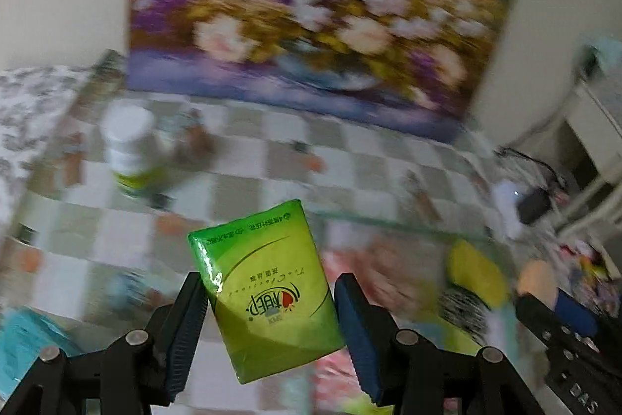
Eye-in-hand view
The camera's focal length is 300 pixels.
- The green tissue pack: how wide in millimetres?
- The green tissue pack: about 43 millimeters.
